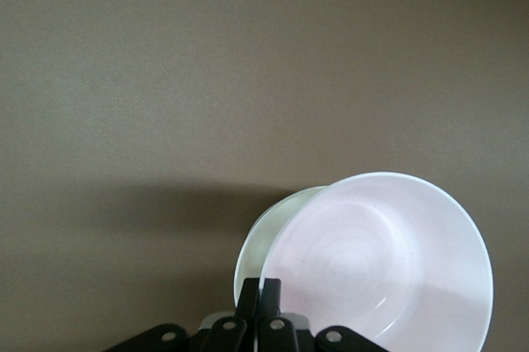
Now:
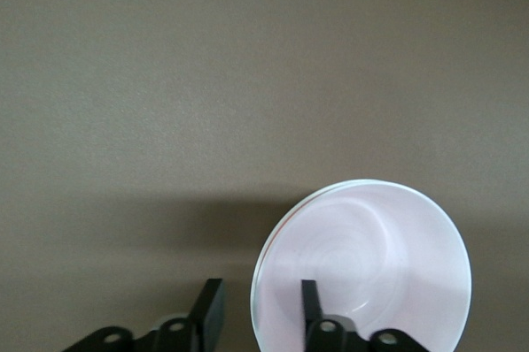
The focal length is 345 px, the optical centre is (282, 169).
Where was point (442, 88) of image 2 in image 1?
[399, 91]
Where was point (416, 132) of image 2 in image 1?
[375, 128]
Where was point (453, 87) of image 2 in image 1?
[408, 91]
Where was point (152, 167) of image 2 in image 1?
[142, 149]
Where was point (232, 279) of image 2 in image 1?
[209, 250]
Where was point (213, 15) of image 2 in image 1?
[201, 16]
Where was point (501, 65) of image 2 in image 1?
[450, 73]
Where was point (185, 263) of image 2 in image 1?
[168, 234]
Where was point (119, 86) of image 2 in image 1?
[113, 75]
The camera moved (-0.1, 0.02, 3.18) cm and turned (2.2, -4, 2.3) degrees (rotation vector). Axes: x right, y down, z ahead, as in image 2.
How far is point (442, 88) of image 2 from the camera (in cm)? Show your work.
Match in image 1: (399, 91)
Lens distortion: small
Corrected for the turn = (399, 91) rotated by (-2.2, 4, -2.3) degrees = (422, 98)
Disparity in x = 422 − 442 = -20 px
Pixels from centre = 422 − 282 = 140 px
Depth = (focal length × move right − pixels from centre × move ahead) ÷ disparity = (345 × (-0.1) − 140 × 3.18) ÷ (-20) = (-34.5 − 445.2) ÷ (-20) = -479.7 ÷ (-20) = 24.0 cm
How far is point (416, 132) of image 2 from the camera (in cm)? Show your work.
Match in image 1: (375, 128)
Lens distortion: small
Corrected for the turn = (375, 128) rotated by (-2.2, 4, -2.3) degrees = (399, 136)
Disparity in x = 399 − 416 = -17 px
Pixels from centre = 399 − 282 = 117 px
Depth = (focal length × move right − pixels from centre × move ahead) ÷ disparity = (345 × (-0.1) − 117 × 3.18) ÷ (-17) = (-34.5 − 372.06) ÷ (-17) = -406.56 ÷ (-17) = 23.9 cm
